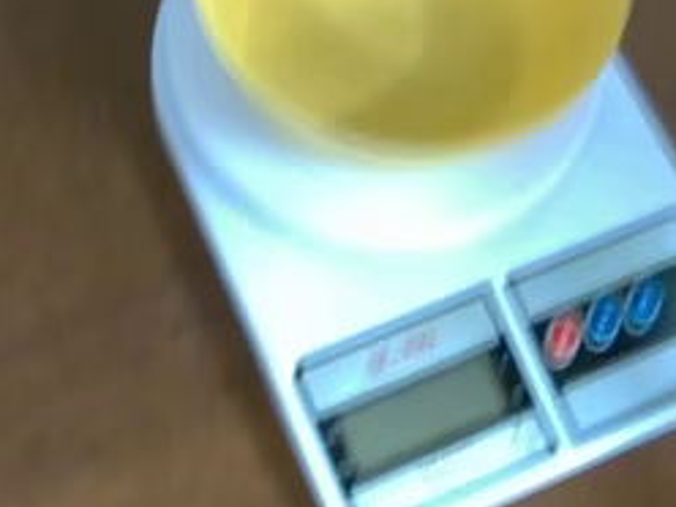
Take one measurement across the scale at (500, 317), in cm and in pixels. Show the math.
Real size ≈ 15.5 cm
Edges: (224, 286), (645, 99)
Size in pixels = √((645 − 224)² + (286 − 99)²) = 461 px
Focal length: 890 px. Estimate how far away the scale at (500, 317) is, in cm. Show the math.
Depth = focal length × real size ÷ size in pixels = 890 × 15.5 ÷ 461 = 29.9 cm
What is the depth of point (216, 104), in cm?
27.6
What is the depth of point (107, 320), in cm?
29.4
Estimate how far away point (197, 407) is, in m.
0.288
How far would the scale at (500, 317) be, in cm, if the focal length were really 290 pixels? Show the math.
Depth = focal length × real size ÷ size in pixels = 290 × 15.5 ÷ 461 = 9.8 cm
